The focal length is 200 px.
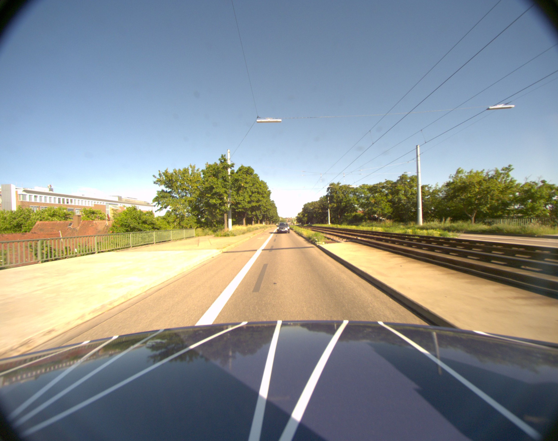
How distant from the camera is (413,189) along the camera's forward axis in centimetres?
3951

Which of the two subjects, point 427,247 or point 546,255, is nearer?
point 546,255

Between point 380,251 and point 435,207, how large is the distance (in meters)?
30.0

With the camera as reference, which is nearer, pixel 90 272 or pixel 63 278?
pixel 63 278

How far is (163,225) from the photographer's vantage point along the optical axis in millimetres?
17216

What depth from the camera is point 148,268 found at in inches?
283

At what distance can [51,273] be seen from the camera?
6.77 m

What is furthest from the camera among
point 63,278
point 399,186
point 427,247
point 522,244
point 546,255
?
point 399,186

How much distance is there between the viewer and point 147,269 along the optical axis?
278 inches

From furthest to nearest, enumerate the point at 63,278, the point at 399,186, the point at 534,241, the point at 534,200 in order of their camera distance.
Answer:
the point at 399,186 → the point at 534,200 → the point at 534,241 → the point at 63,278

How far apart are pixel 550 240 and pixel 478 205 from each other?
6.33 metres

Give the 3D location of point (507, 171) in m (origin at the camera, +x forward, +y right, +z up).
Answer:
(21.14, 24.51, 5.47)

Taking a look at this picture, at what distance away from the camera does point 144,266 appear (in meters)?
7.65

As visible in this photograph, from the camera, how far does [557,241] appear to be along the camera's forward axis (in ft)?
38.2

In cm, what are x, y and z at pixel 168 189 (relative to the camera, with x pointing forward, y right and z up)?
(2820, -1610, 480)

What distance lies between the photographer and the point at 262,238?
68.3ft

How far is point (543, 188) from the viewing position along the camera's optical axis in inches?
813

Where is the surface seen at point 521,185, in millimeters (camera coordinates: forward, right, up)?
(21066, 26010, 4036)

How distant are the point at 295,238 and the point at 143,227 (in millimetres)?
13020

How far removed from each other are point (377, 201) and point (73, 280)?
3883cm

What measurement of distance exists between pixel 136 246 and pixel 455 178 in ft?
135

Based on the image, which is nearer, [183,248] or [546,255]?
[546,255]

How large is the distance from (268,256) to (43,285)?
23.7ft
